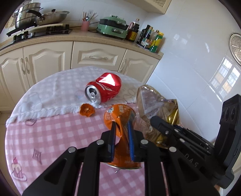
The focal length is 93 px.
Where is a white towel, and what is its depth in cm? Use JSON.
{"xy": [52, 93], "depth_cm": 20.3}
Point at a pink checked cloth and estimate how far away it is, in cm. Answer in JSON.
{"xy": [52, 136], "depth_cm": 13.9}
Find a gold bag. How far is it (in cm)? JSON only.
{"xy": [152, 104], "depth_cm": 16.4}
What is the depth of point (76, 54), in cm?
53.1
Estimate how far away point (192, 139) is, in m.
0.114
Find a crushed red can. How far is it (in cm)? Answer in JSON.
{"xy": [104, 90], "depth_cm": 20.6}
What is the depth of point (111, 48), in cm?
60.3
